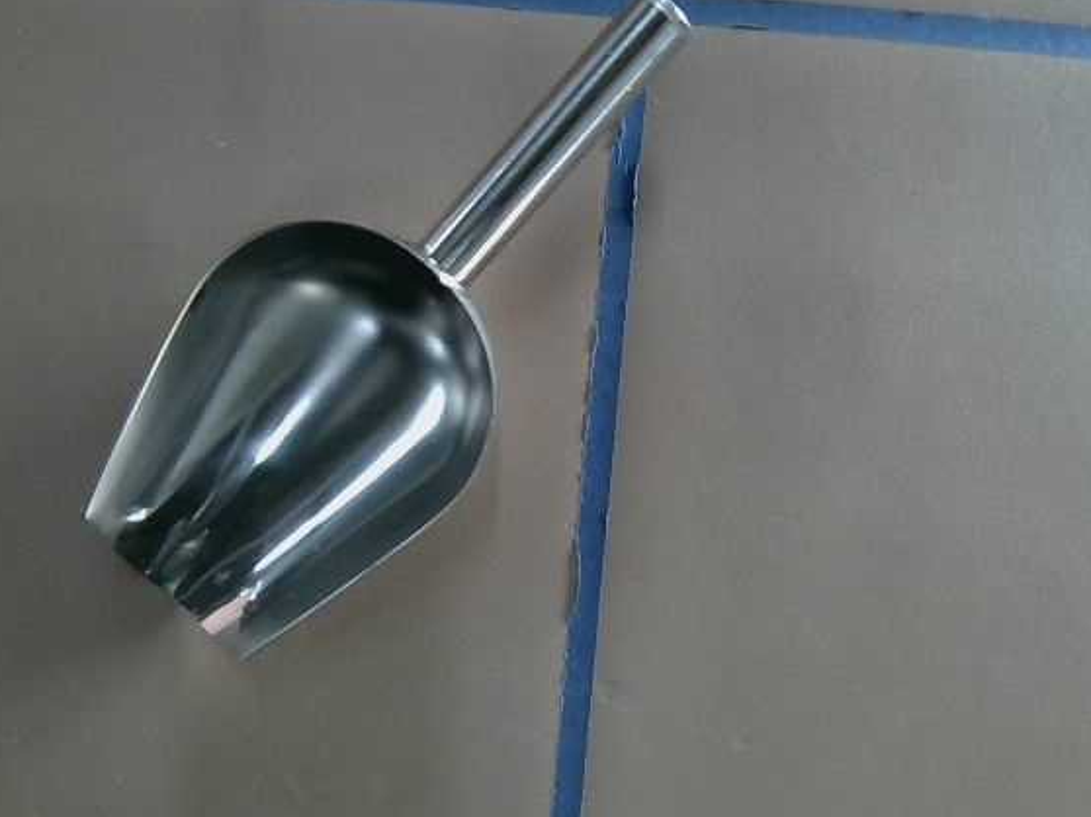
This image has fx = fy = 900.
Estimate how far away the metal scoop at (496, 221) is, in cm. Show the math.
Actual span: about 23.3 cm
Opposite edges: (145, 573), (687, 32)
Span in the image = sqrt((687 - 145)^2 + (573 - 32)^2) = 766 px
Distance from the camera = focal length * actual span / span in the image = 900 * 23.3 / 766 = 27.4 cm
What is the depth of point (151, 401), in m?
0.275
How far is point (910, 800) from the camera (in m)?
0.308
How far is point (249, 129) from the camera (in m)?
0.297
